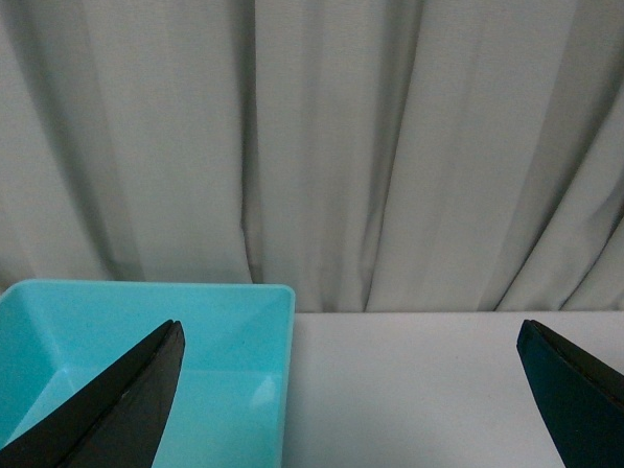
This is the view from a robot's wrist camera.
Input: Taking 40 inches as the threshold, is the point at (216, 264) beyond it from the camera? (yes/no)
Output: no
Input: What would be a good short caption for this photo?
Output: Gripper by a turquoise bin
Input: From the camera, how far is the teal bin at pixel (235, 334), in inches? Roughly is fine.
Output: It's roughly 15 inches from the lens.
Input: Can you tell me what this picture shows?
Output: An empty-looking turquoise bin sits on a pale surface in front of a grey curtain, with two dark gripper fingers reaching in from the lower edges.
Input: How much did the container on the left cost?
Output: Can't tell from a photo.
